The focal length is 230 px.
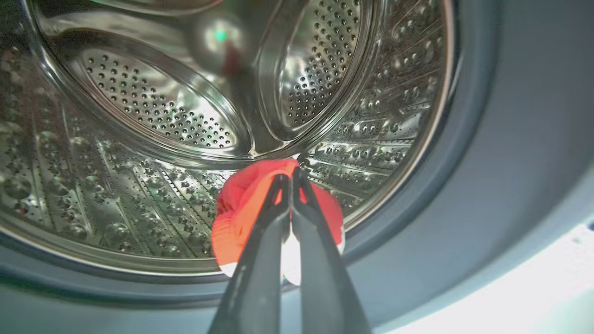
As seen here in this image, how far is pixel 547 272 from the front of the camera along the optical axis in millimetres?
144

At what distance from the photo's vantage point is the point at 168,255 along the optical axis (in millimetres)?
242

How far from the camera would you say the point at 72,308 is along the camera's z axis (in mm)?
154

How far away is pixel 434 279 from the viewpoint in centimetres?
16.2

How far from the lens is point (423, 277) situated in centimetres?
17.0

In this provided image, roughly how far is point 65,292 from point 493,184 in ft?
0.96

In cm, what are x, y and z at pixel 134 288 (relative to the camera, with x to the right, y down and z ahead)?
(-14.2, 11.2, 19.8)

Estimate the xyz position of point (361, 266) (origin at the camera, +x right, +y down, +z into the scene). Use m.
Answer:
(0.062, 0.099, 0.216)

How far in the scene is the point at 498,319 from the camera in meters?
0.19

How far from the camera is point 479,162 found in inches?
5.43

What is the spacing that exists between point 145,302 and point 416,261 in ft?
0.76

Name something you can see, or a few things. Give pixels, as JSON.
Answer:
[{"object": "steel drum", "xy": [153, 106]}]

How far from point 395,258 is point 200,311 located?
183 millimetres

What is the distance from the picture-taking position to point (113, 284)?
18.8 centimetres

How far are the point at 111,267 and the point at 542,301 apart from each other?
1.163ft

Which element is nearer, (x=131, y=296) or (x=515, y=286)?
(x=515, y=286)

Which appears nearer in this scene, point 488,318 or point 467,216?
point 467,216

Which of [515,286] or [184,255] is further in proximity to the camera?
[184,255]
